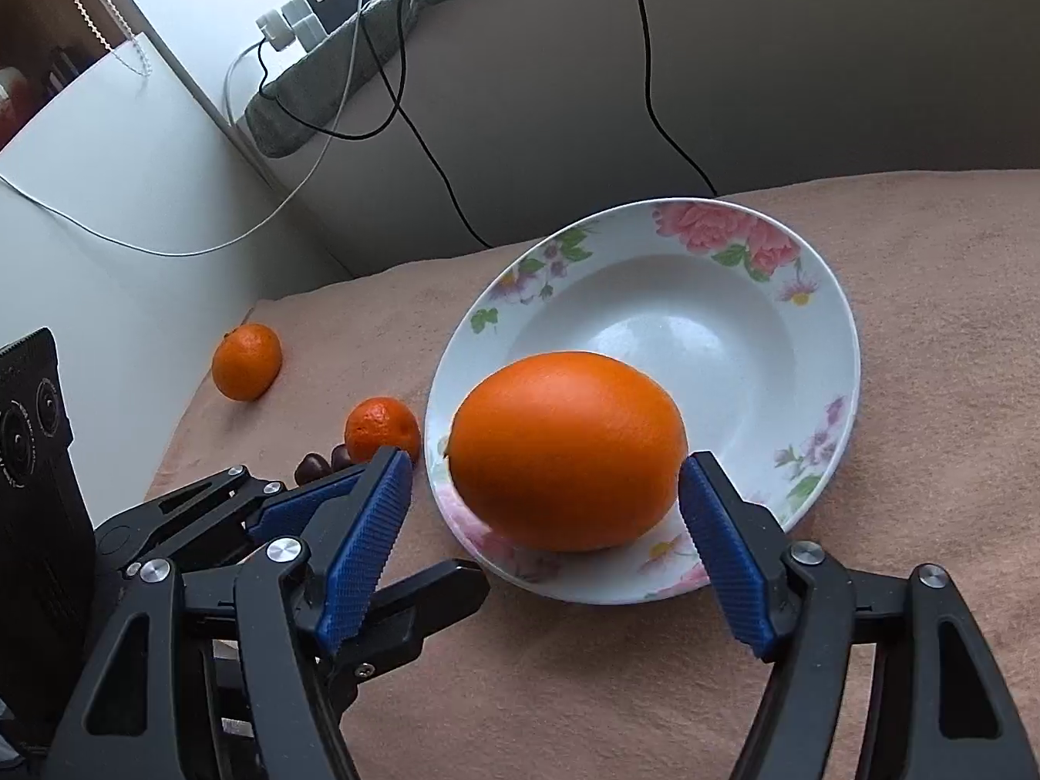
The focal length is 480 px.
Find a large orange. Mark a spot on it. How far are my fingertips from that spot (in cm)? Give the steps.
Where the fingertips would meet: at (545, 464), depth ≈ 12.9 cm
Large orange: at (566, 447), depth ≈ 12.4 cm
Ahead = object depth - fingertip depth = 12.4 - 12.9 = -0.5 cm
Right of the fingertips ≈ 0.6 cm
Down from the fingertips ≈ -0.6 cm
Distance = sqrt(ahead^2 + right^2 + down^2) = sqrt((-0.5)^2 + 0.6^2 + (-0.6)^2) = 1.0 cm
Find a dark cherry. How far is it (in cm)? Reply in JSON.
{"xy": [317, 461], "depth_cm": 25.6}
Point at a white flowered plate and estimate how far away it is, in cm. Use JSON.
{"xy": [702, 294], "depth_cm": 20.5}
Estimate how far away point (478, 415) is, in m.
0.136
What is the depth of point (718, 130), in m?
0.350
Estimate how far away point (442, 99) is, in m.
0.389
